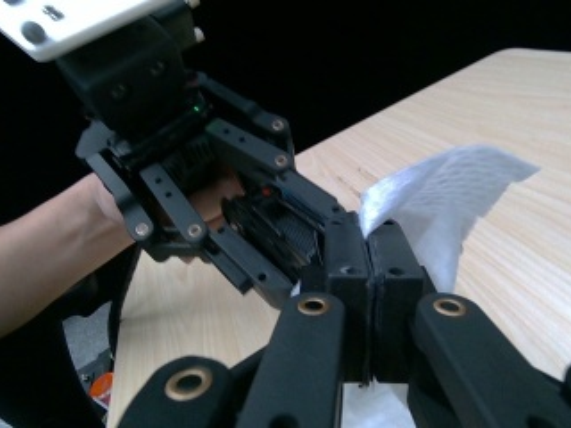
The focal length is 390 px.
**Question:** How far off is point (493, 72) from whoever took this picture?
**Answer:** Roughly 19.4 in.

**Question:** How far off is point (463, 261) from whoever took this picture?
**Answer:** Roughly 10.4 in.

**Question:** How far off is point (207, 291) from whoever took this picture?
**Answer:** Roughly 14.3 in.

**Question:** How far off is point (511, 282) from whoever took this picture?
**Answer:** Roughly 9.2 in.

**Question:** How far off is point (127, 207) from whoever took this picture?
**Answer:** Roughly 6.6 in.

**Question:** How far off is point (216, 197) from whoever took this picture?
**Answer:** Roughly 8.4 in.

